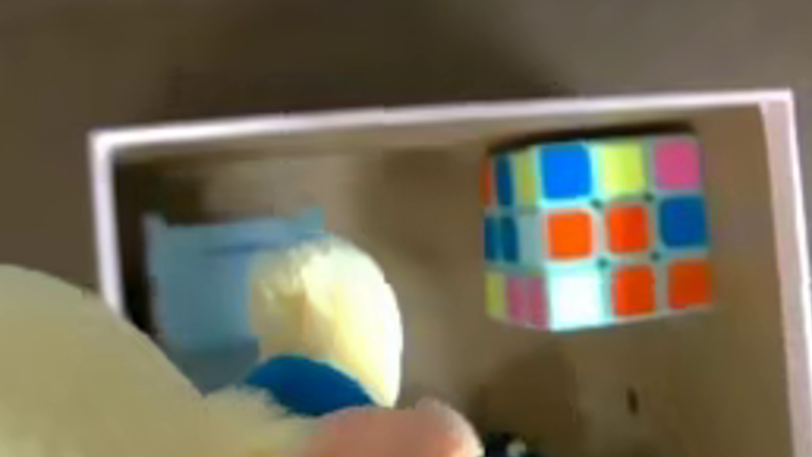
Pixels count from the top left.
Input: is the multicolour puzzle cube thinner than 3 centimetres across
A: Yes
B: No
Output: B
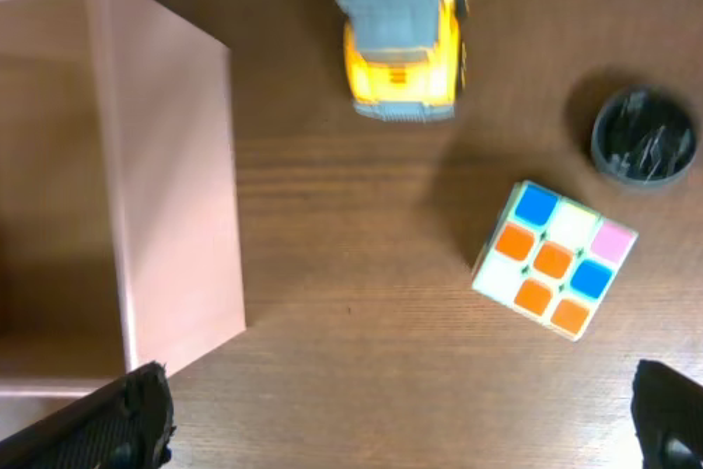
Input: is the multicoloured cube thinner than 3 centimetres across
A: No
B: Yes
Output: A
